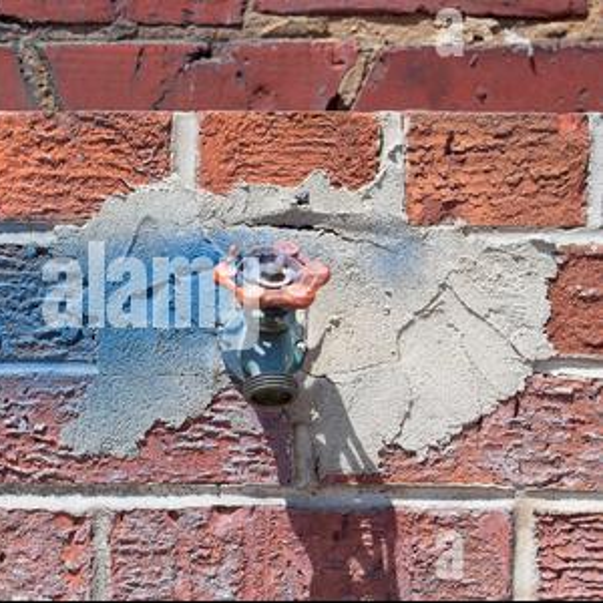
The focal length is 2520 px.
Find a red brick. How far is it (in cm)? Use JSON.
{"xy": [308, 555], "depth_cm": 124.5}
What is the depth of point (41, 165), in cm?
124.8
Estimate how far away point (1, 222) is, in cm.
124.6
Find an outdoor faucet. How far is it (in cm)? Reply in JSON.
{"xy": [268, 318], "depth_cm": 120.5}
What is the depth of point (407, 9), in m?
1.372
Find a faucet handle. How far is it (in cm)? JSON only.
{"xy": [272, 278], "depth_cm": 120.3}
